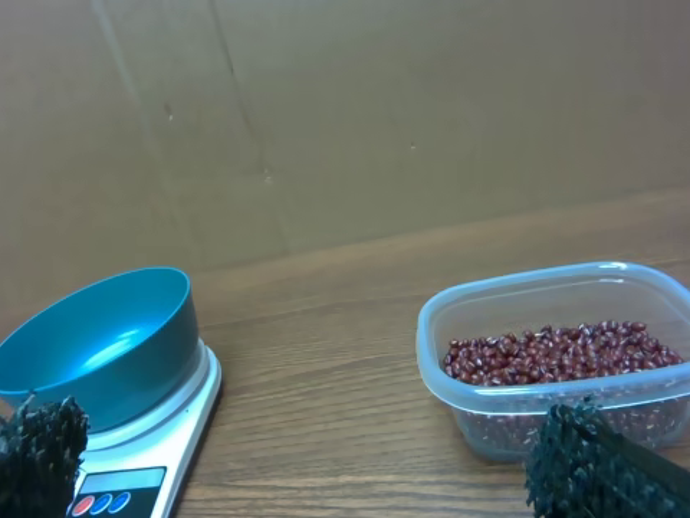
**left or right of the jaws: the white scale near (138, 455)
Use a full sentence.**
Relative to my fingers, the white scale near (138, 455) is on my left.

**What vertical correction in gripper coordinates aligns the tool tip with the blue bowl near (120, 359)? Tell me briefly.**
You'd move 12.4 cm down.

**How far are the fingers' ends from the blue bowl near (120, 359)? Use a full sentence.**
The straight-line distance between the gripper tips and the blue bowl near (120, 359) is 26.2 cm.

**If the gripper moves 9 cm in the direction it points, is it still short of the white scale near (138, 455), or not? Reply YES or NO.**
YES

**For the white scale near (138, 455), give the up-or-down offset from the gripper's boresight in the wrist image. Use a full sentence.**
For the arm to point straight at the white scale near (138, 455), its up/down shift in the gripper's own frame is 20.4 cm down.

